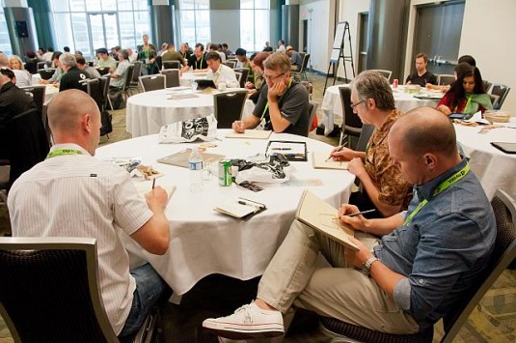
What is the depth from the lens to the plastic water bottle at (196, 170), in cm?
213.2
